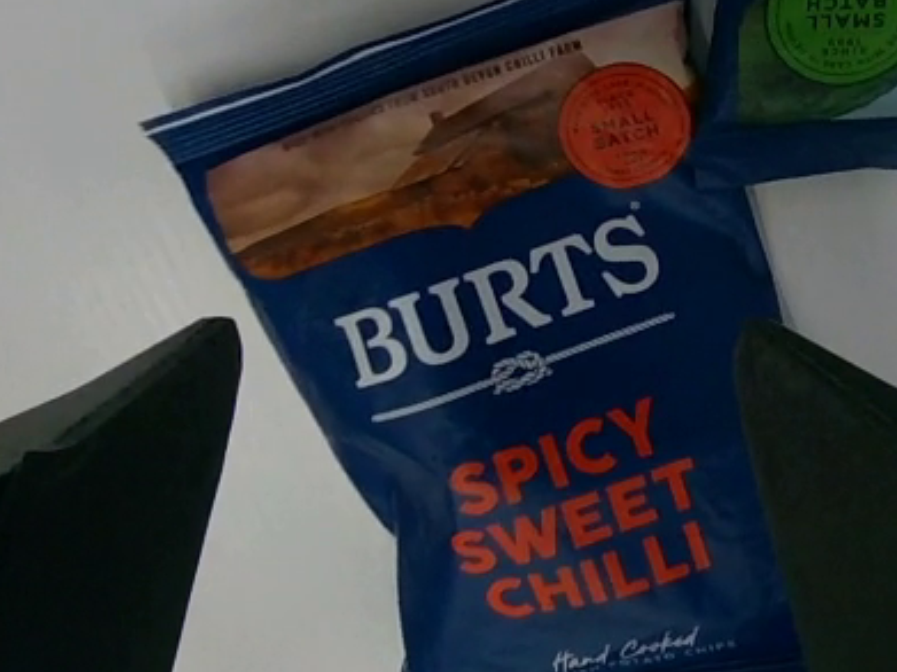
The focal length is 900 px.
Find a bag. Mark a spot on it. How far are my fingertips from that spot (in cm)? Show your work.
Where the fingertips would meet: pixel (482, 342), depth ≈ 14.9 cm
Bag: pixel (501, 285), depth ≈ 21.1 cm
Ahead = object depth − fingertip depth = 21.1 − 14.9 = 6.2 cm
Right of the fingertips ≈ 0.4 cm
Down from the fingertips ≈ -0.5 cm
Straight-line distance = √(ahead² + right² + down²) = √(6.2² + 0.4² + (-0.5)²) = 6.2 cm
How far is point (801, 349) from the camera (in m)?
0.125
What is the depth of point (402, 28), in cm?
21.9
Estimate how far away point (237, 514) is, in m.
0.272
